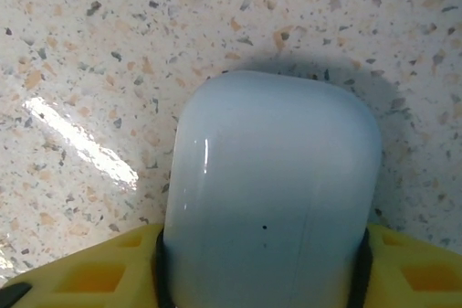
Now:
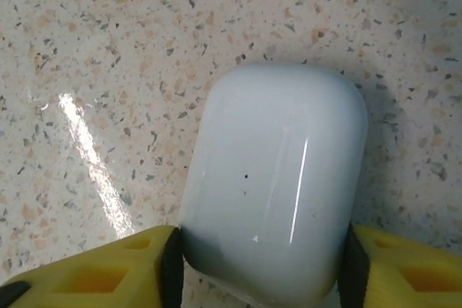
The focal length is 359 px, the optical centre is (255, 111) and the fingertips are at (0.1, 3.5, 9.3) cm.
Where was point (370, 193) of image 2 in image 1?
[401, 194]
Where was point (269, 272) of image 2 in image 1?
out of view
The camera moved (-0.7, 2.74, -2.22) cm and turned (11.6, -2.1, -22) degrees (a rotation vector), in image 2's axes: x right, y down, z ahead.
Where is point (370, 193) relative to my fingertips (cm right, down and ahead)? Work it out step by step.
In image 1: (401, 194)
Lens distortion: small
Corrected for the turn = (401, 194) rotated by (-11.6, 2.1, 22) degrees = (369, 334)
Disparity in y = 334 - 193 = 141 px
Pixels from centre = 334 - 111 = 223 px
Depth = (focal length * move down - pixels from centre * move ahead) / disparity = (359 * 2.74 - 223 * (-2.22)) / 141 = (983.66 - (-495.06)) / 141 = 1478.72 / 141 = 10.5 cm
Right of the camera = (x - centre x) * depth / focal length = (370 - 255) * 10.5 / 359 = 3.4 cm
Down from the camera = (y - centre y) * depth / focal length = (193 - 111) * 10.5 / 359 = 2.4 cm
Offset = (right, down, depth) - fingertips = (3.4, 2.4, 10.5) - (0.1, 3.5, 9.3) = (3.3, -1.1, 1.2) cm
Between the fingers? no
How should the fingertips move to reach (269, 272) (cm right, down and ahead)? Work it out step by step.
In image 1: out of view, so can't triangulate
Depth by eye: about 8.2 cm
Right of the camera = (x - centre x) * depth / focal length = (269 - 255) * 8.2 / 359 = 0.3 cm
Down from the camera = (y - centre y) * depth / focal length = (272 - 111) * 8.2 / 359 = 3.7 cm
Offset = (right, down, depth) - fingertips = (0.3, 3.7, 8.2) - (0.1, 3.5, 9.3) = (0.2, 0.2, -1.1) cm
Between the fingers? yes
